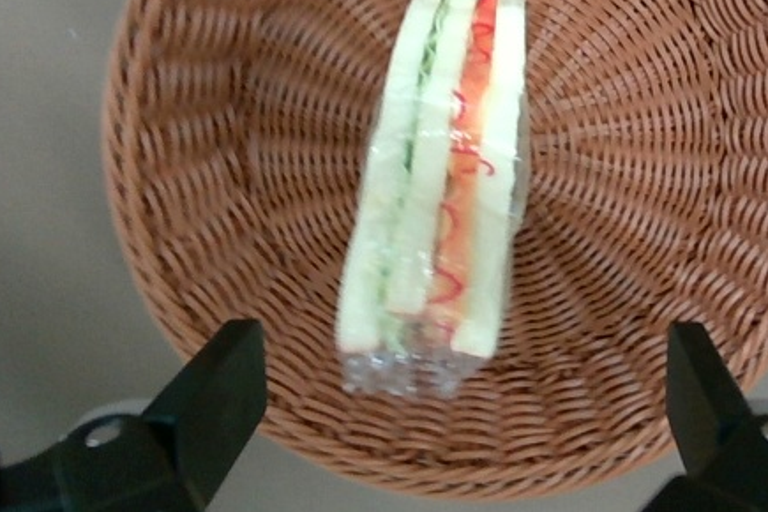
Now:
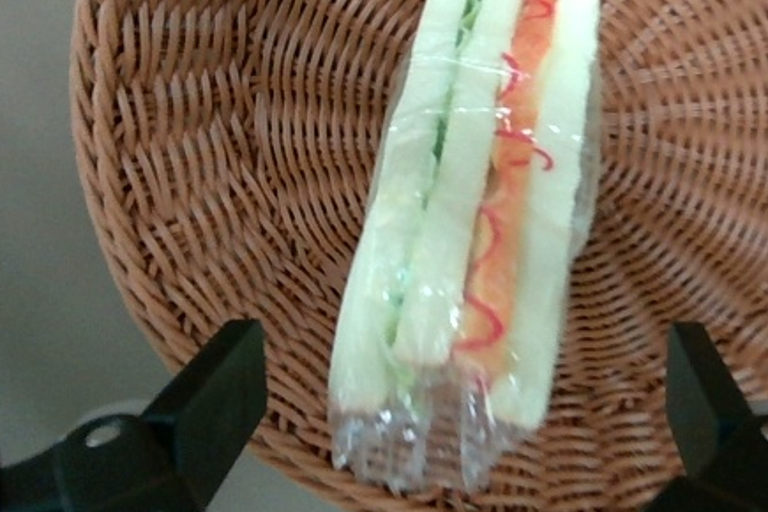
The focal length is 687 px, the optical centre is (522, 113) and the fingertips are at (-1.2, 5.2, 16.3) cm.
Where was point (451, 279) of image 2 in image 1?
[424, 253]
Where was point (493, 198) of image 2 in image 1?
[451, 196]
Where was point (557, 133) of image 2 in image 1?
[496, 148]
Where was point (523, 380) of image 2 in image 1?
[478, 323]
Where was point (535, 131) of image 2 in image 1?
[480, 147]
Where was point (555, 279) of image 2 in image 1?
[498, 251]
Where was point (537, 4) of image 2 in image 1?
[478, 52]
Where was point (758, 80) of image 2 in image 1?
[652, 104]
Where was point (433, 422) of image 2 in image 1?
[415, 356]
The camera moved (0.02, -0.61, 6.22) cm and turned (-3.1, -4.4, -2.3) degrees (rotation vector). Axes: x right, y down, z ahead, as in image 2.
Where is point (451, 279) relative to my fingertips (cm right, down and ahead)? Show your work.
Same point in image 1: (424, 253)
Lens distortion: small
With the camera's turn undone = (424, 253) rotated by (3.1, 4.4, 2.3) degrees = (473, 211)
Disparity in y = 211 − 279 = -68 px
Pixels from centre = 211 − 113 = 98 px
Depth = (focal length × move down − pixels from centre × move ahead) / disparity = (687 × (-0.61) − 98 × 6.22) / (-68) = (-419.07 − 609.56) / (-68) = -1028.63 / (-68) = 15.1 cm
Right of the camera = (x − centre x) × depth / focal length = (451 − 522) × 15.1 / 687 = -1.6 cm
Down from the camera = (y − centre y) × depth / focal length = (279 − 113) × 15.1 / 687 = 3.6 cm
From the fingertips = (right, down, depth) − fingertips = (-1.6, 3.6, 15.1) − (-1.2, 5.2, 16.3) = (-0.4, -1.6, -1.2) cm
Between the fingers? maybe
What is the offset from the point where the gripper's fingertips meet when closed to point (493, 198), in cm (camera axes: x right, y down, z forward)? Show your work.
Same point in image 1: (451, 196)
Lens distortion: small
With the camera's turn undone = (451, 196) rotated by (3.1, 4.4, 2.3) degrees = (502, 156)
Disparity in y = 156 − 198 = -42 px
Pixels from centre = 156 − 113 = 43 px
Depth = (focal length × move down − pixels from centre × move ahead) / disparity = (687 × (-0.61) − 43 × 6.22) / (-42) = (-419.07 − 267.46) / (-42) = -686.53 / (-42) = 16.3 cm
Right of the camera = (x − centre x) × depth / focal length = (493 − 522) × 16.3 / 687 = -0.7 cm
Down from the camera = (y − centre y) × depth / focal length = (198 − 113) × 16.3 / 687 = 2.0 cm
From the fingertips = (right, down, depth) − fingertips = (-0.7, 2.0, 16.3) − (-1.2, 5.2, 16.3) = (0.5, -3.2, 0.0) cm
Between the fingers? no
